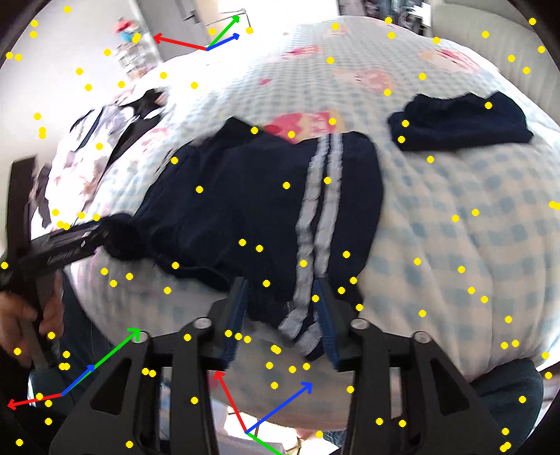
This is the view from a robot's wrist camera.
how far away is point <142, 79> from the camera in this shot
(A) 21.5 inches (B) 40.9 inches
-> (B) 40.9 inches
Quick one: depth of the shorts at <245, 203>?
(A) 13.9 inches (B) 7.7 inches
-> (B) 7.7 inches
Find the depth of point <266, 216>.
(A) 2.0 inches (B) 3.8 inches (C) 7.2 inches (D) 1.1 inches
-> (C) 7.2 inches
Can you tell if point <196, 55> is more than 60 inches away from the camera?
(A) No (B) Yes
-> (A) No
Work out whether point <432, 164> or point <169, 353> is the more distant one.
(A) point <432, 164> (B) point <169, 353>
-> (A) point <432, 164>
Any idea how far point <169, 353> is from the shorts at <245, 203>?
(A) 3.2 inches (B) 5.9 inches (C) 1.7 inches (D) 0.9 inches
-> (B) 5.9 inches
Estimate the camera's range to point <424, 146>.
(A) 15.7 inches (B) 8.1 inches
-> (B) 8.1 inches
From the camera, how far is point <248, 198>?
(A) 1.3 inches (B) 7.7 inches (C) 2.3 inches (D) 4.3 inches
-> (B) 7.7 inches
